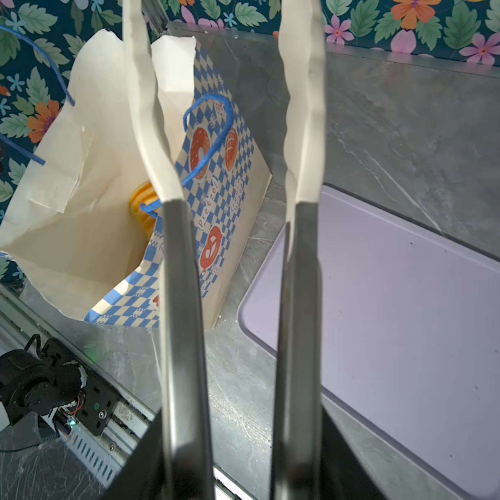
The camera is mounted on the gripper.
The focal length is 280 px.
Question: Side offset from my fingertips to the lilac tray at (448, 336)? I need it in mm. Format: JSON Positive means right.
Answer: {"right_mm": 283}

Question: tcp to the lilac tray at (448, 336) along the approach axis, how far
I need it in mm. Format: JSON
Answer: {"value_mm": 219}

